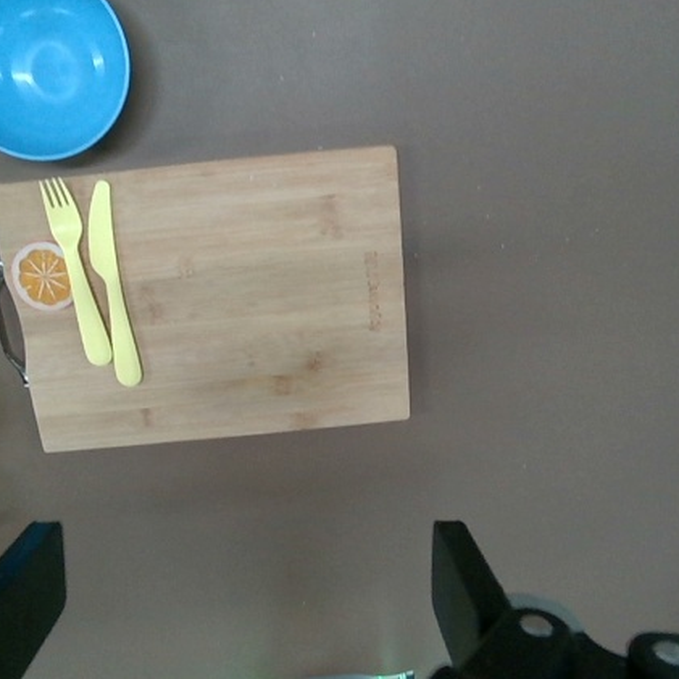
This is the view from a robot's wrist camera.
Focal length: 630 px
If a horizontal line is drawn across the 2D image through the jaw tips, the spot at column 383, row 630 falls below it.
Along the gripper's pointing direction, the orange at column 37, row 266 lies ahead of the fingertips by 13.8 in.
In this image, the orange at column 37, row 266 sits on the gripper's left.
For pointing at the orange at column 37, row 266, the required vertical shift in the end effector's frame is up.
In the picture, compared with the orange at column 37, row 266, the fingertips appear lower.
